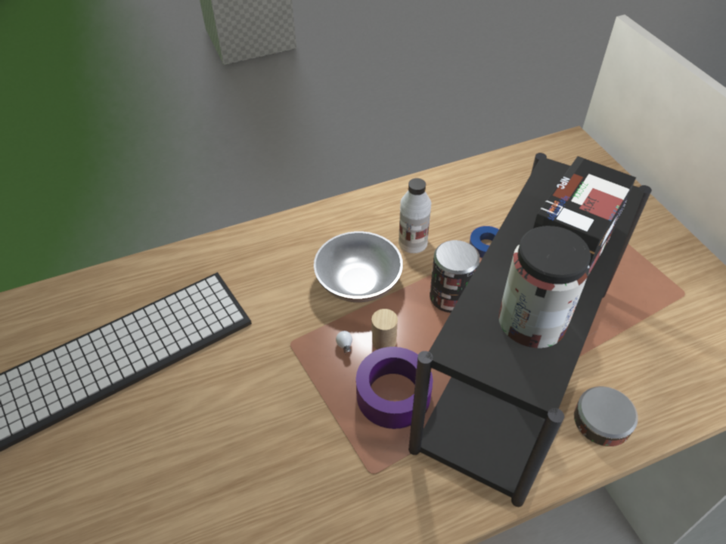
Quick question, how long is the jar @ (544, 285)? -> 14.5 centimeters
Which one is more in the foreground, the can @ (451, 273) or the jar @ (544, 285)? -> The jar
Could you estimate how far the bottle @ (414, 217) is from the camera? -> 112.5 centimeters
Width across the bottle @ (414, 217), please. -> 5.2 centimeters
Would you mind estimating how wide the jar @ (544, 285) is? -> 7.7 centimeters
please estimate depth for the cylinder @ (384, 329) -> 100.7 centimeters
